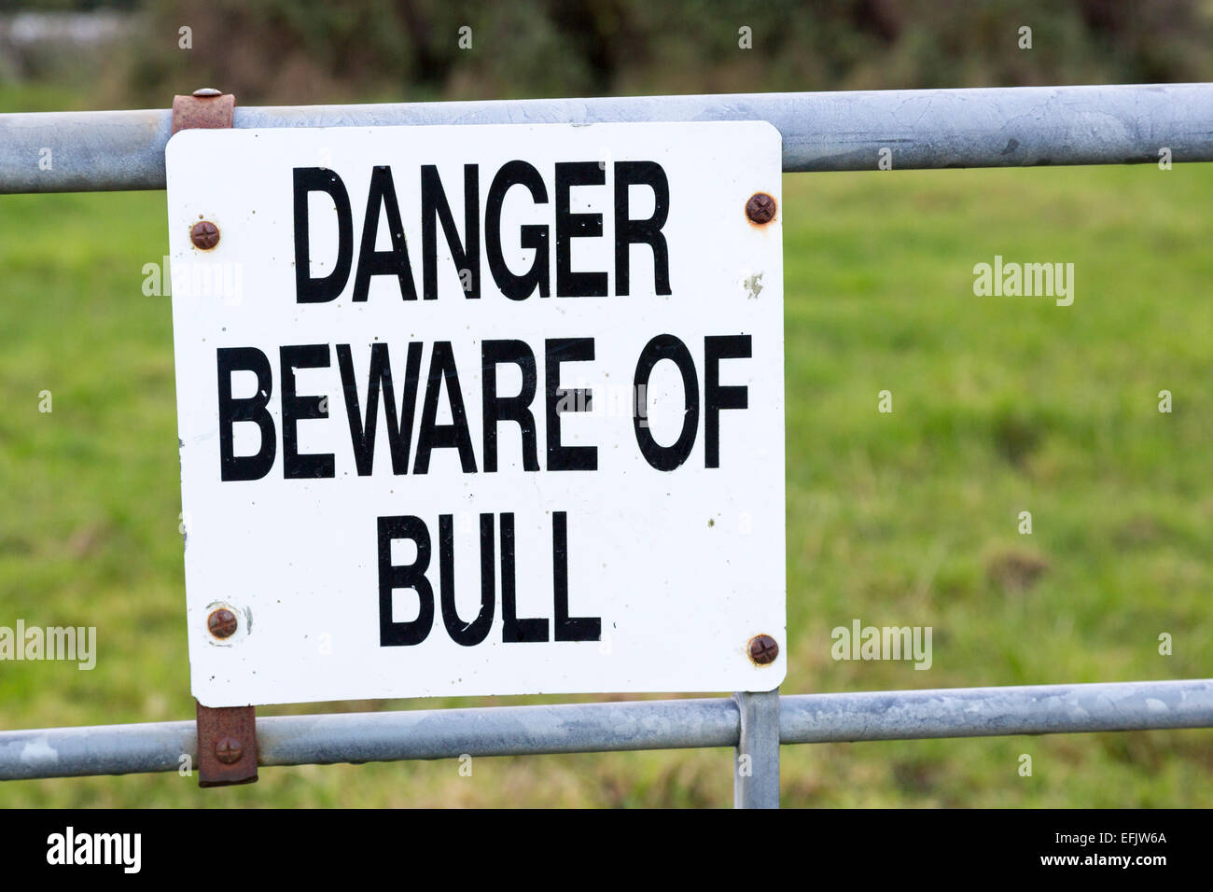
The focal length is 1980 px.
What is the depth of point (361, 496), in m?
1.024
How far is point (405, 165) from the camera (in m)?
1.006
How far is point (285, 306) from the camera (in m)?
1.009
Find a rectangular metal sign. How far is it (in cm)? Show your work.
Location: (478, 408)
Opposite edges: (177, 403), (779, 418)
Span in pixels = √((779 − 177)² + (418 − 403)²) = 602 px
Real span ≈ 31.0 cm
Distance from the camera = focal length × real span / span in pixels = 1980 × 31.0 / 602 = 102.0 cm
